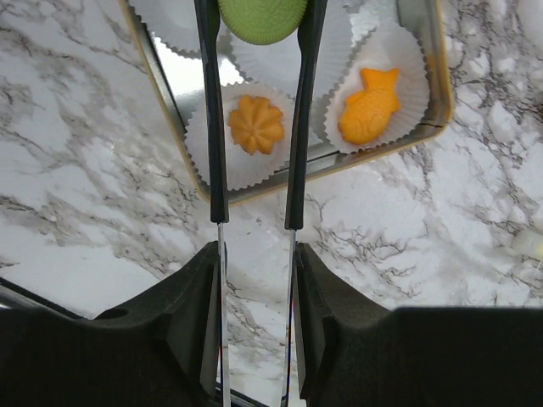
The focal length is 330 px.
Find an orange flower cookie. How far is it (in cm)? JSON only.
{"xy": [255, 125], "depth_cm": 24.4}
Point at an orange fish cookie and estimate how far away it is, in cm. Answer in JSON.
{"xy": [368, 105], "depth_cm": 25.0}
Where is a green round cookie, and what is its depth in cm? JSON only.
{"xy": [263, 13], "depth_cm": 12.4}
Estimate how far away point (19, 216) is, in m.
0.27
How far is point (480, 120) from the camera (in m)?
0.29
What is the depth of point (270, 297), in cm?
31.9
